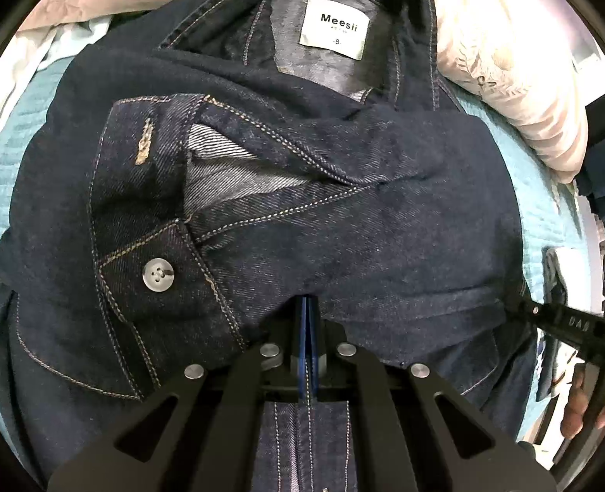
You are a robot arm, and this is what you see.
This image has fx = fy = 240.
**Question:** If you stretched a string from the spot at 421,342 straight to the dark blue denim jacket seen at 341,234, how long would it be? In cm, please.
**Answer:** 9

**Question:** Range to the spot at 486,159? In cm, please.
**Answer:** 17

**Question:** How far is the spot at 406,323 from the spot at 199,352? In cm, please.
**Answer:** 11

**Question:** What's the distance to the dark blue denim jacket seen at 341,234 from the camera position? In cm, please.
**Answer:** 12

**Question:** Is it the spot at 406,323 or the spot at 480,186 that's closer to the camera?
**Answer:** spot at 406,323

**Question:** Nearer to camera: the spot at 346,267, or the spot at 199,352?
**Answer:** spot at 199,352

